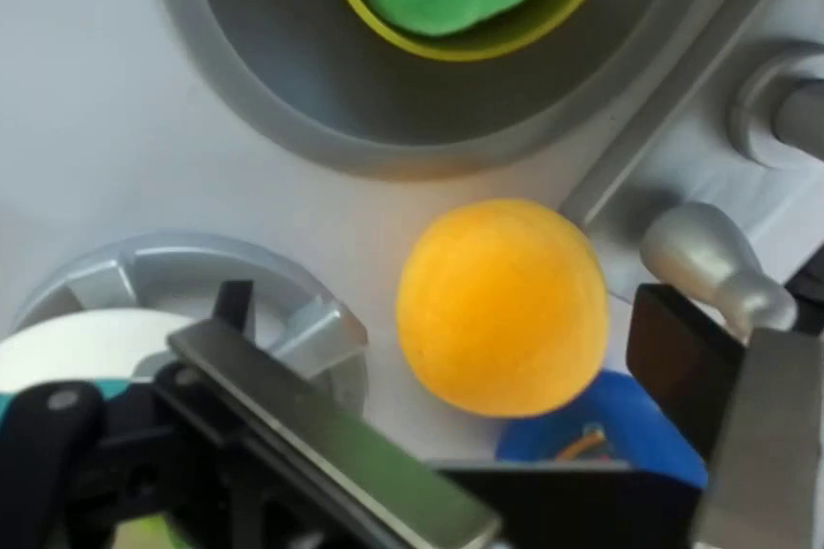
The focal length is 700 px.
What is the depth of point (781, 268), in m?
0.258
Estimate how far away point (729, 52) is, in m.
0.203
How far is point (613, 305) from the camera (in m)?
0.255
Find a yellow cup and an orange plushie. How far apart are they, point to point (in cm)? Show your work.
Yellow cup: pixel (537, 15), depth ~ 19.0 cm
Orange plushie: pixel (503, 296), depth ~ 18.8 cm
Gap in the image plane ~ 7.6 cm
Depth gap = 19.0 - 18.8 = 0.2 cm
Straight-line distance = sqrt(gap in the image plane**2 + depth gap**2) = sqrt(7.6**2 + 0.2**2) = 7.6 cm
